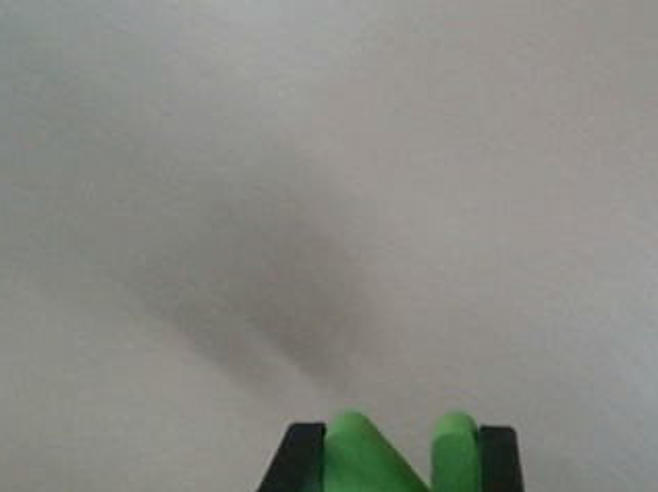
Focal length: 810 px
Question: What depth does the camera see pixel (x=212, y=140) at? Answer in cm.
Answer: 21.1 centimeters

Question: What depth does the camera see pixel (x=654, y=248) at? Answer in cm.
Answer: 20.7 centimeters

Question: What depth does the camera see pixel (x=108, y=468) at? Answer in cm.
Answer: 22.5 centimeters

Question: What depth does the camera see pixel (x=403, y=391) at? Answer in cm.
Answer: 21.7 centimeters

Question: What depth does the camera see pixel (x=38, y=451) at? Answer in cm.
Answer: 22.5 centimeters

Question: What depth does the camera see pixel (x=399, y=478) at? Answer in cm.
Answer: 15.0 centimeters

